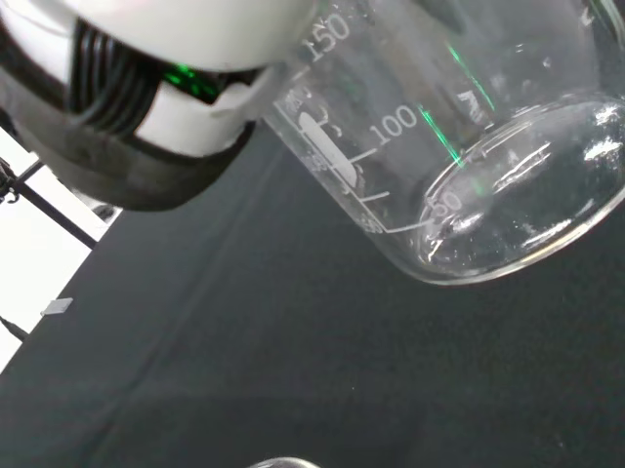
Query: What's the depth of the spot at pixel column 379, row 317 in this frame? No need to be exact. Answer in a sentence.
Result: The depth is 14 inches.
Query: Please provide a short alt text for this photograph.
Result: A robotic gripper is beside a tilted, clear measuring vessel above a dark surface.
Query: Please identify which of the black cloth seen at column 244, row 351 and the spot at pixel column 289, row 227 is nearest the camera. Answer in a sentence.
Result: That's the black cloth seen at column 244, row 351.
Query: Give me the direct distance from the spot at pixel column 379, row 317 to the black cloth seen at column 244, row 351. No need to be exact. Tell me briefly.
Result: Estimated: 4 inches.
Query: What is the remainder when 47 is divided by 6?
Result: The remainder is 5, since 6 multiplied by 7 is 42.
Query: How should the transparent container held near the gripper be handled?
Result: It should be gripped gently and kept clear of hard surfaces, as it may crack if knocked.
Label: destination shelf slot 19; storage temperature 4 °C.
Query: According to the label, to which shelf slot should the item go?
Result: Slot 19
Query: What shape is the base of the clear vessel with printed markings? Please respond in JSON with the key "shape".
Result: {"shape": "round"}
